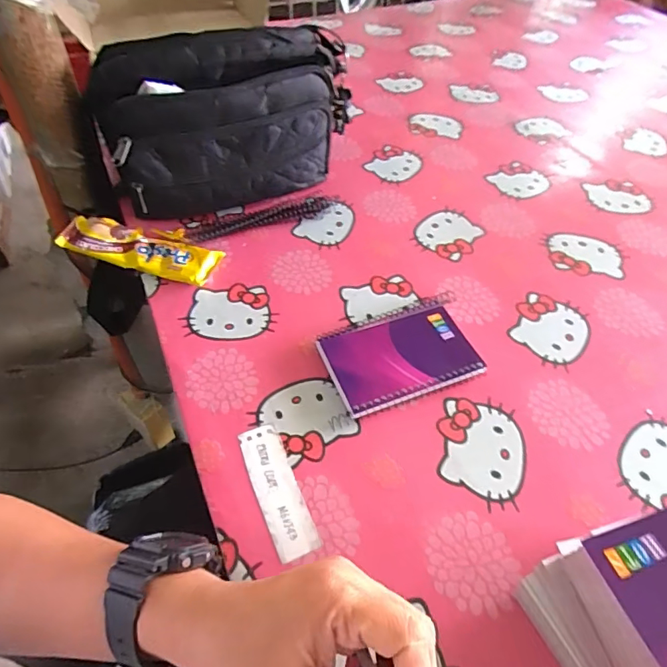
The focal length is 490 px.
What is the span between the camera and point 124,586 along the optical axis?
0.241 meters

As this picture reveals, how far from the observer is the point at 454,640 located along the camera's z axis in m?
0.312

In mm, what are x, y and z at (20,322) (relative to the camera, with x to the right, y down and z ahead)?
(-1000, -36, 1545)

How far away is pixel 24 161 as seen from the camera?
75.39 inches

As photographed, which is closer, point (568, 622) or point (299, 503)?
point (568, 622)

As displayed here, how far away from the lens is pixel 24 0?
1.373 feet

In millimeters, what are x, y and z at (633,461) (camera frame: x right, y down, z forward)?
(241, 103, 393)

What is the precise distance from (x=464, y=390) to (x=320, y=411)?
0.421 feet

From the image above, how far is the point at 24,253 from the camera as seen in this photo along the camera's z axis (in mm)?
1734

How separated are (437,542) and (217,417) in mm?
199

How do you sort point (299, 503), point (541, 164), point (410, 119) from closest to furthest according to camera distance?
point (299, 503), point (541, 164), point (410, 119)

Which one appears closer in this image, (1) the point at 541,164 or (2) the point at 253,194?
(2) the point at 253,194

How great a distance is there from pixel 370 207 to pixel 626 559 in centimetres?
45.3

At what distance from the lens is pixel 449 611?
322mm

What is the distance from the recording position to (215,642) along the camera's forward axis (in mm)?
212

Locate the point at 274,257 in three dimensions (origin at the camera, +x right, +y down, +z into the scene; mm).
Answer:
(-65, -83, 535)

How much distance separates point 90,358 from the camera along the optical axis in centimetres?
144.9

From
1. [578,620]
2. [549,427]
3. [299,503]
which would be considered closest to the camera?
[578,620]

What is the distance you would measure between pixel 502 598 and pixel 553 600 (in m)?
0.035

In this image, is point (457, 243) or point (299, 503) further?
point (457, 243)

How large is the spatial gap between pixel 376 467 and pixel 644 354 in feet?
0.948

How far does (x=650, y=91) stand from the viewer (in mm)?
825

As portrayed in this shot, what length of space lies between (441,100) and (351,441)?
639mm
